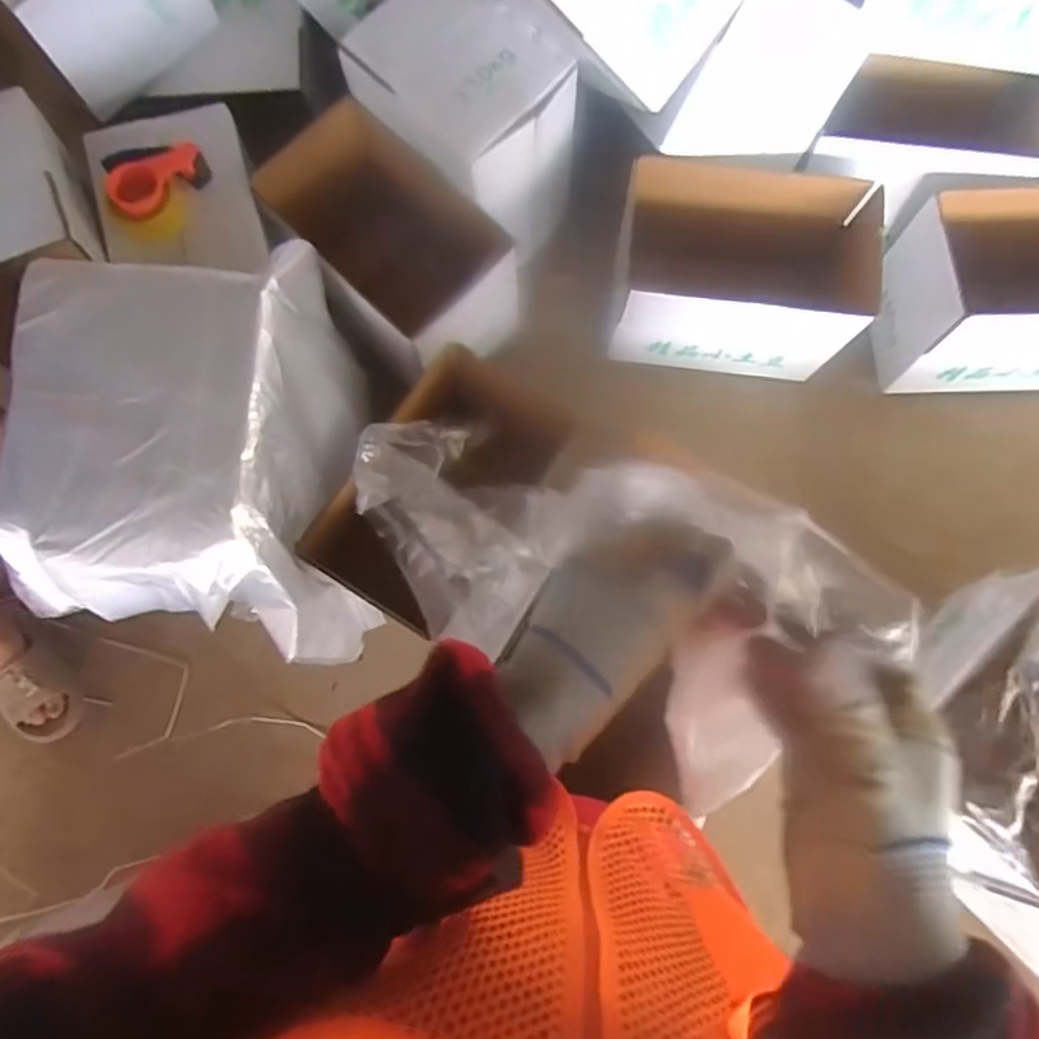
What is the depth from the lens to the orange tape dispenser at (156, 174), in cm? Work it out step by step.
Opposite edges: (105, 178), (210, 178)
Physical span across the view ≈ 16.7 cm
Apparent span = 210 − 105 = 105 px
Focal length ≈ 730 px
Depth = focal length × physical span / apparent span = 730 × 16.7 / 105 = 116.1 cm
